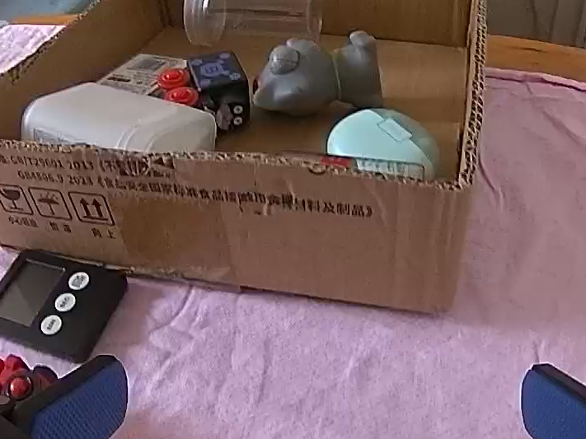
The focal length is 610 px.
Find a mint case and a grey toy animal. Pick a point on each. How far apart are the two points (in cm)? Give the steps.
Mint case: pixel (385, 149), depth ≈ 29.7 cm
Grey toy animal: pixel (307, 79), depth ≈ 32.4 cm
Gap in the image plane ≈ 5.7 cm
Depth gap = 32.4 - 29.7 = 2.7 cm
Distance = √(gap in the image plane² + depth gap²) = √(5.7² + 2.7²) = 6.3 cm
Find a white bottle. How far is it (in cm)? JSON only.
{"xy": [117, 128], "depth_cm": 26.6}
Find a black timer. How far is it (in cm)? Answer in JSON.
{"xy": [51, 305], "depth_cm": 27.1}
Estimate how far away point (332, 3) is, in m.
0.427
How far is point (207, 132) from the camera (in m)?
0.292
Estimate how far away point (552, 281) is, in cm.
28.7
